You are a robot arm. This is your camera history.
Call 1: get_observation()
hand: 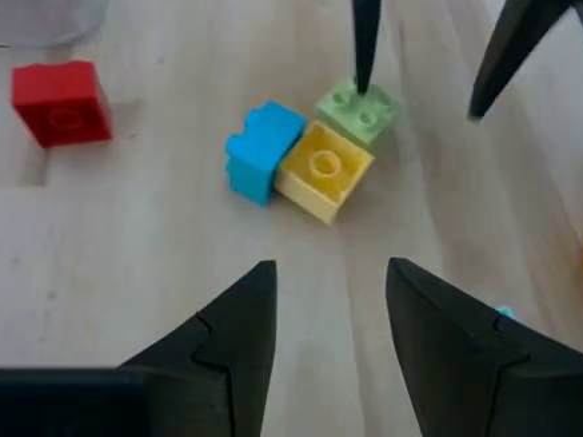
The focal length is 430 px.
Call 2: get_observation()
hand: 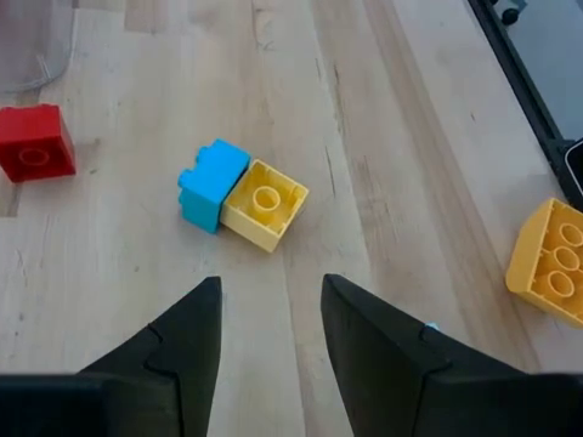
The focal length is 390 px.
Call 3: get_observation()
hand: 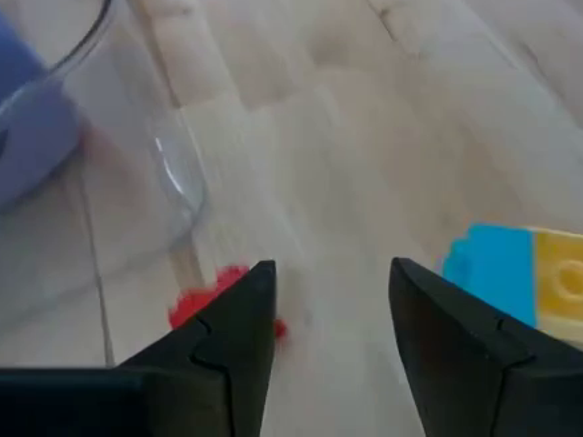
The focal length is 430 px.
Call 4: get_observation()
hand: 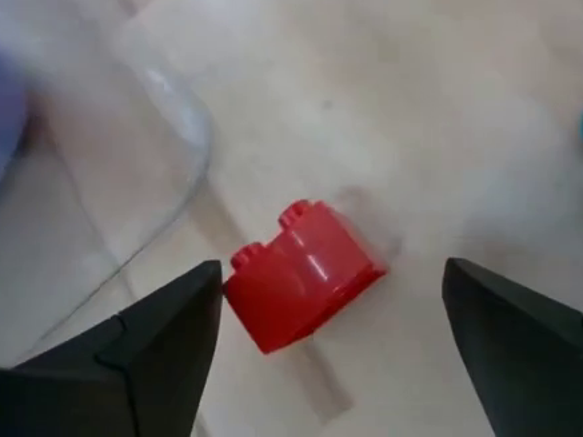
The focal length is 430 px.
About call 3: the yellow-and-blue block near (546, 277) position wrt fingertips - 0.072 metres to the right, then 0.017 metres down, then 0.028 metres forward
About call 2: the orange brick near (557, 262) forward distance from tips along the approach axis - 0.079 metres
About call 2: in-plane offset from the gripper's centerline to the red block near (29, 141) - 0.105 metres to the left, then 0.030 metres up
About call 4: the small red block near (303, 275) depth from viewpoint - 0.096 metres
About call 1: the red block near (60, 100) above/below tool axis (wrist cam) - 0.034 metres up
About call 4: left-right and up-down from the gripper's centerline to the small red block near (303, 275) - 0.008 metres to the left, then 0.007 metres up
